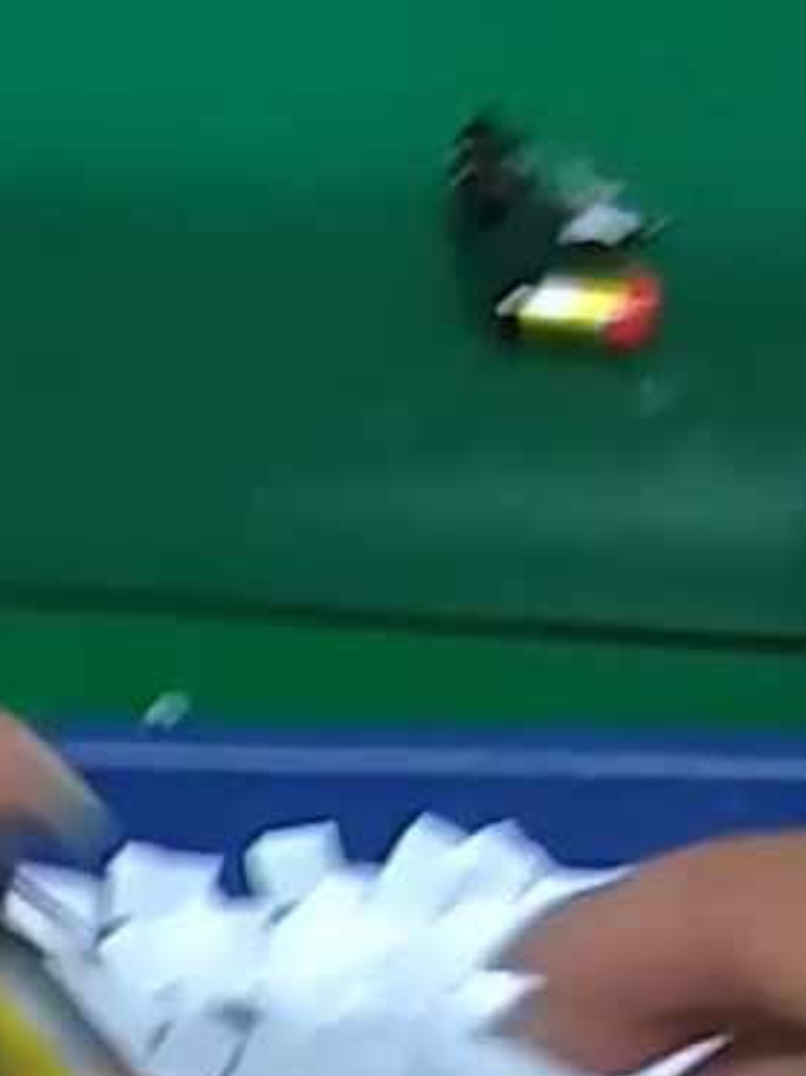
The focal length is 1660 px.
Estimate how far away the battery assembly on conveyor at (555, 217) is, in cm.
40.2
